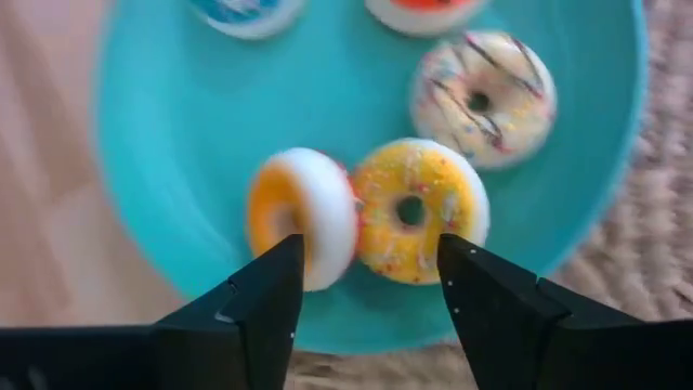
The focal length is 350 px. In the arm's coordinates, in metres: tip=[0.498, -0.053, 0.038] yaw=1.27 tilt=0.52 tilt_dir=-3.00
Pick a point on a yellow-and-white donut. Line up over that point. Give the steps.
Yellow-and-white donut: pixel (301, 220)
Where the gripper would land: (383, 251)
Gap right in the image ≈ -0.025 m
Gap up in the image ≈ 0.010 m
Image right, in the arm's axes = (cos(yaw), sin(yaw)) = (cos(1.27), sin(1.27)) = (0.296, 0.955)
Image up, in the arm's axes = (-sin(yaw), cos(yaw)) = (-0.955, 0.296)
Move = gap right × image right + gap up × image up = -0.025 × (0.296, 0.955) + 0.010 × (-0.955, 0.296) = (-0.017, -0.021) m
Target = tip + move = (0.498, -0.053) + (-0.017, -0.021) = (0.481, -0.074) m
Distance to move = √((-0.017)² + (-0.021)²) = 0.027 m
Already lined up (within 0.02 m)? 0.027 ≥ 0.02, so no
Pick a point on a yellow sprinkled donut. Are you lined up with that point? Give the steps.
Yellow sprinkled donut: pixel (417, 211)
Where the gripper would land: (383, 251)
Gap right in the image ≈ 0.012 m
Gap up in the image ≈ 0.013 m
Image right, in the arm's axes = (cos(yaw), sin(yaw)) = (cos(1.27), sin(1.27)) = (0.296, 0.955)
Image up, in the arm's axes = (-sin(yaw), cos(yaw)) = (-0.955, 0.296)
Move = gap right × image right + gap up × image up = 0.012 × (0.296, 0.955) + 0.013 × (-0.955, 0.296) = (-0.009, 0.015) m
Target = tip + move = (0.498, -0.053) + (-0.009, 0.015) = (0.489, -0.038) m
Distance to move = √((-0.009)² + 0.015²) = 0.017 m
Lined up (within 0.02 m)? 0.017 < 0.02, so yes
